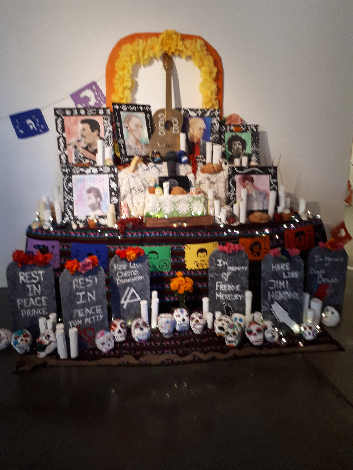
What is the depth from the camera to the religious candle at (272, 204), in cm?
332.3
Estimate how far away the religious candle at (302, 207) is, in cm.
336.4
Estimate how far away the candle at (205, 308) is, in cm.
267.8
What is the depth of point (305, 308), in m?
2.811
